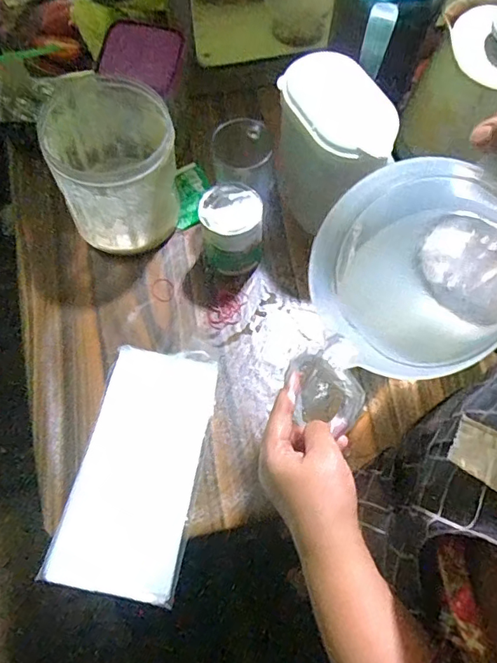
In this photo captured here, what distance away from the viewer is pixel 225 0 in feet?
2.355

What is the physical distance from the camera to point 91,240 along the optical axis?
62.8 centimetres

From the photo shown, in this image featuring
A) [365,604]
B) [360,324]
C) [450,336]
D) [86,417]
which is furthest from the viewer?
[86,417]

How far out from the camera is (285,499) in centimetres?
34.2

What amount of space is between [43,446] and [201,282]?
273mm

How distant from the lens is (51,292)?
24.04 inches

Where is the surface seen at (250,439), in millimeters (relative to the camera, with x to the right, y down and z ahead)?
(3, 124, 571)

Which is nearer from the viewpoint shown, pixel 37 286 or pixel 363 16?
pixel 363 16

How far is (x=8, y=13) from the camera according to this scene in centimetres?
73.5

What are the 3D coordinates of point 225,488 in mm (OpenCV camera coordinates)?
(-25, 173, 550)

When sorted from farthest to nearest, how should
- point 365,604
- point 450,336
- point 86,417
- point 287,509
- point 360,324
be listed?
point 86,417 → point 450,336 → point 360,324 → point 287,509 → point 365,604

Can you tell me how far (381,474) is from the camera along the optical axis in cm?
47.8

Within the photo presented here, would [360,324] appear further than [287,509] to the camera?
Yes

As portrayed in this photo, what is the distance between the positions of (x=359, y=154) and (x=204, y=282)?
24.9 centimetres

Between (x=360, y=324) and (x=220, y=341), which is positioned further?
(x=220, y=341)

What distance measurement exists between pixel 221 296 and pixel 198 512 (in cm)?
26.2

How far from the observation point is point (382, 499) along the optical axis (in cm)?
45.0

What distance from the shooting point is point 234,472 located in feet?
1.827

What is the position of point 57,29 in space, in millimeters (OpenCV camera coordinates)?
(-277, -437, 720)

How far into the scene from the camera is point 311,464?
1.120 feet

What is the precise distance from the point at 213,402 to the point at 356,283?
0.230 metres

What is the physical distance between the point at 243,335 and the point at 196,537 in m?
0.238

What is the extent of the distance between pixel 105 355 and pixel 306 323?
0.827 feet
